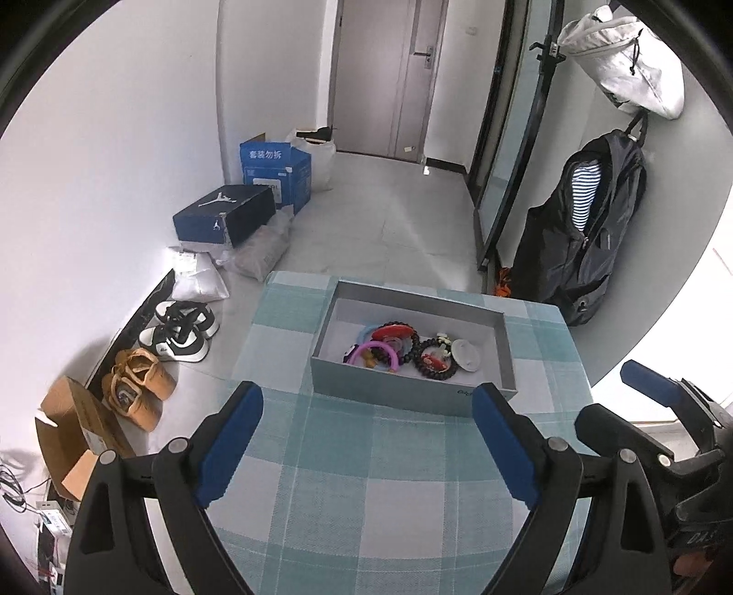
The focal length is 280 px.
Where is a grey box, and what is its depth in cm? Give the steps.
Pixel: (357, 306)
Opposite edges: (407, 409), (428, 296)
Apparent span = √((428 - 407)² + (409 - 296)²) = 115 px
Real span ≈ 11.4 cm
Distance = focal length · real span / apparent span = 280 · 11.4 / 115 = 27.8 cm
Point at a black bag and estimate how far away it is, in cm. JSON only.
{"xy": [563, 265], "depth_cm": 44.5}
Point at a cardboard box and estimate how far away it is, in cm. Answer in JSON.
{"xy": [278, 166], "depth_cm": 111.7}
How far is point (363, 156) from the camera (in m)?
2.110
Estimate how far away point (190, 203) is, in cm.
88.2
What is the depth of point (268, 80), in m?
1.081
